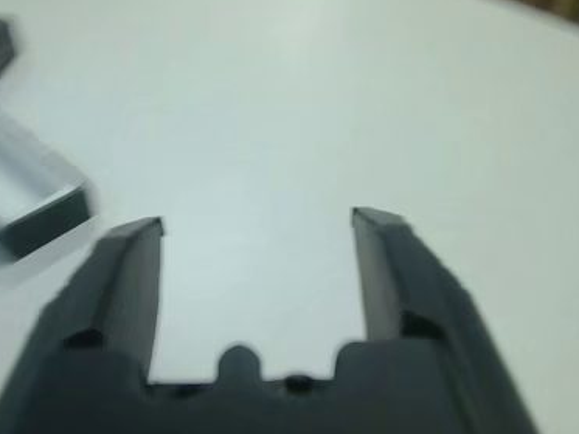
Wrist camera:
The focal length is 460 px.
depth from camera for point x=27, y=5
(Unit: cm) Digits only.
41.5

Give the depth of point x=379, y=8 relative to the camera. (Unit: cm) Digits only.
56.3

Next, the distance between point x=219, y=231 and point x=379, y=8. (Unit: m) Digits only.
0.423

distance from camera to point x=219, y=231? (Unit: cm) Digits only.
25.5

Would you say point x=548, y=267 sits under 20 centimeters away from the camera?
no

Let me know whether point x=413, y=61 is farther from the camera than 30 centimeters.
yes

